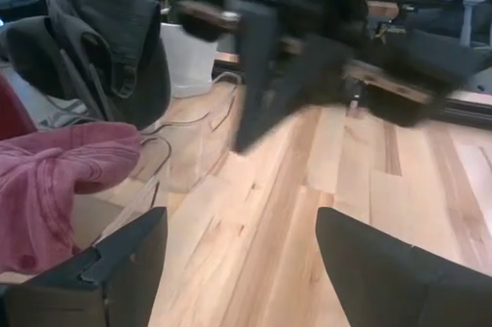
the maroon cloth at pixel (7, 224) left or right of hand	Left.
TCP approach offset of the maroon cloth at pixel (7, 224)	70 mm.
